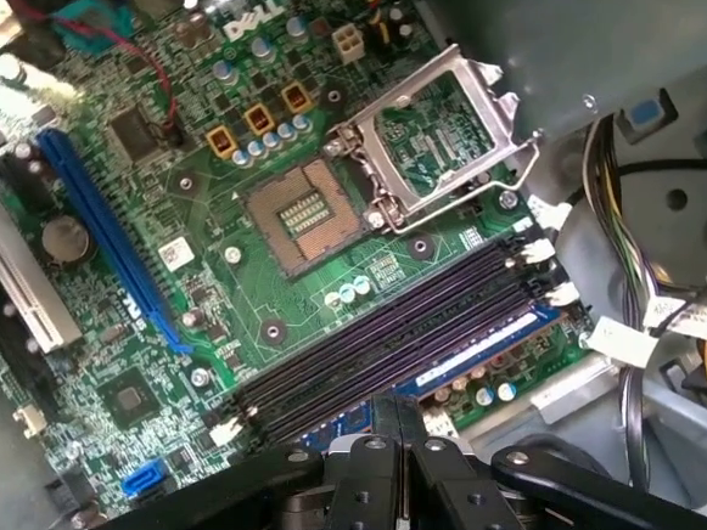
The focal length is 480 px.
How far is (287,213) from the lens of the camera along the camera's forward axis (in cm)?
21.0

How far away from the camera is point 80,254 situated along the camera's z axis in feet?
0.680

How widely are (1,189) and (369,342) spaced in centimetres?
17.5

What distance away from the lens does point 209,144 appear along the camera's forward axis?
0.689 feet

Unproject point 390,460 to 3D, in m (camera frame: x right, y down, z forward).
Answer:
(0.008, 0.043, 0.106)

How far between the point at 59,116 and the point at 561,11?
203mm

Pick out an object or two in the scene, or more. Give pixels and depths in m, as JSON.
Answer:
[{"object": "open processor socket", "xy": [439, 142], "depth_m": 0.208}]

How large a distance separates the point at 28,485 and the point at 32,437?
0.021m

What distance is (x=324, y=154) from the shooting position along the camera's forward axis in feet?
0.673

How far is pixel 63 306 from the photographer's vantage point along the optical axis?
0.696 feet

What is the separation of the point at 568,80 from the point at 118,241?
0.180m

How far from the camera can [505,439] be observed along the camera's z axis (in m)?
0.227

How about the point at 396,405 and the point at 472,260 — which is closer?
the point at 396,405

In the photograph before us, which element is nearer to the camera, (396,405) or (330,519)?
(330,519)

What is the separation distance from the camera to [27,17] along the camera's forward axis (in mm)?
187

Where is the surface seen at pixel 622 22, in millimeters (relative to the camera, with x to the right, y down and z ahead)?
(64, -58, 111)

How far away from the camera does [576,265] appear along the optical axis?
21.9 centimetres

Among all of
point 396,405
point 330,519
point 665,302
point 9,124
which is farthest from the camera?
point 9,124
